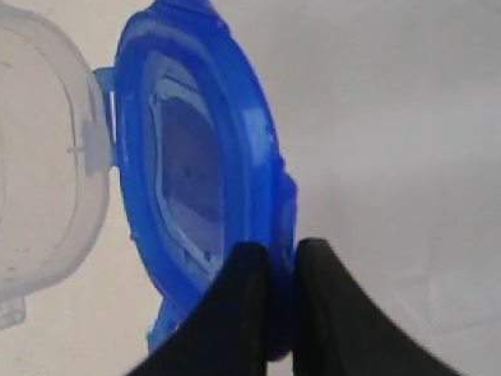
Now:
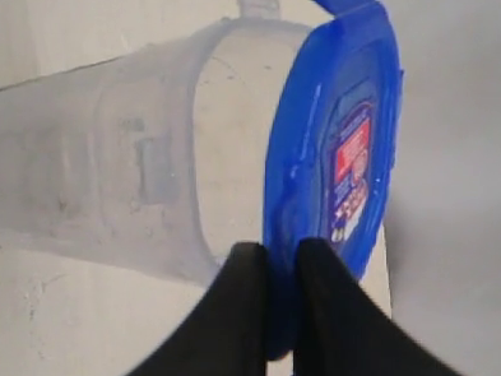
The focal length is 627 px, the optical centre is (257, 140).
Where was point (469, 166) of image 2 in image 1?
[285, 152]
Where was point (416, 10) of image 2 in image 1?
[223, 2]
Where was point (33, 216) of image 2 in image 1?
out of view
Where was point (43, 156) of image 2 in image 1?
out of view
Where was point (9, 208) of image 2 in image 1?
out of view
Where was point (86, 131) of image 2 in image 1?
out of view
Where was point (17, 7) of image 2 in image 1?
out of view
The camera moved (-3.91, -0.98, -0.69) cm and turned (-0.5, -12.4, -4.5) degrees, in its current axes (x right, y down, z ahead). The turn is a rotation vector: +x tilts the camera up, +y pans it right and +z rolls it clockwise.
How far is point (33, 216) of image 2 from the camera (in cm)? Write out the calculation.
Match in image 1: out of view, so can't triangulate
Estimated depth: about 30.6 cm
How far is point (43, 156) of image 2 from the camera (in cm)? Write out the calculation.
Match in image 1: out of view, so can't triangulate
Estimated depth: about 31.1 cm
